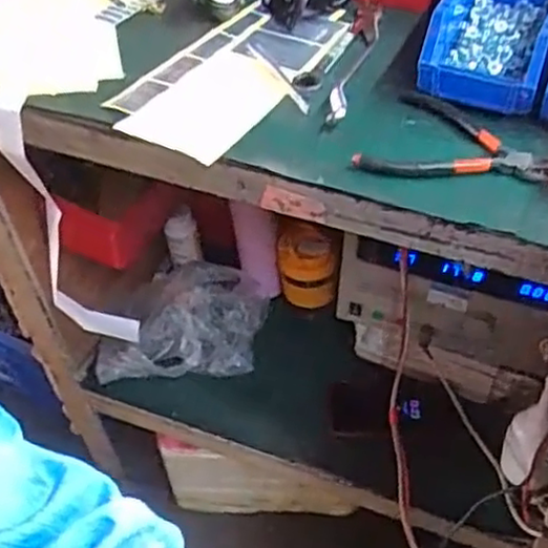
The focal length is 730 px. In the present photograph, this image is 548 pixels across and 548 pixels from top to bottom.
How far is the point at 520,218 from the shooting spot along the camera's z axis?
517 mm

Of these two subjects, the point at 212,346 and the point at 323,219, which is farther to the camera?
the point at 212,346

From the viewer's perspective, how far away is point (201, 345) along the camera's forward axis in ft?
3.32

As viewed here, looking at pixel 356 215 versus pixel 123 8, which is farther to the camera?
pixel 123 8

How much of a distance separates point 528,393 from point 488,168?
452 millimetres

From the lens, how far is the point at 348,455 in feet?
2.91

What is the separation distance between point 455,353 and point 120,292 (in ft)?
1.64

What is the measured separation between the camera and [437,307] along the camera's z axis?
892 mm

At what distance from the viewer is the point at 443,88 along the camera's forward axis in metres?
0.63

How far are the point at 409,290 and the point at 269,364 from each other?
0.23m

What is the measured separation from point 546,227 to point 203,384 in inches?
22.64

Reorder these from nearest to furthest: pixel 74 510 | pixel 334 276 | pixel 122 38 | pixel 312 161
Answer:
pixel 74 510 → pixel 312 161 → pixel 122 38 → pixel 334 276

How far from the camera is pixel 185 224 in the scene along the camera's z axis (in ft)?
3.55

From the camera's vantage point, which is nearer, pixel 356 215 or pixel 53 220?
pixel 356 215

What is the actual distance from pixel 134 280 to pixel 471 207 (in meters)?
0.70

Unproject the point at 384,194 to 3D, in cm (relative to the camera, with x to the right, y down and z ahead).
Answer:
(8.4, -5.9, 54.4)

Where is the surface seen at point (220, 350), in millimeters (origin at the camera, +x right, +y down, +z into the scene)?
(-73, 106, 1011)

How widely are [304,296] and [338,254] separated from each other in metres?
0.11

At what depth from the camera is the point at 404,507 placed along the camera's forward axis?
2.813 ft

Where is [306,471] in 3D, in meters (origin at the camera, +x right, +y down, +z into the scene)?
(0.040, 0.246, 0.894)

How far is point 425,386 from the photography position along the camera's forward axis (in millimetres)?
946

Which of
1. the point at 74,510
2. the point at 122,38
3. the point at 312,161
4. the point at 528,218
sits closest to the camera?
the point at 74,510

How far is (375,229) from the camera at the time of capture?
1.865ft
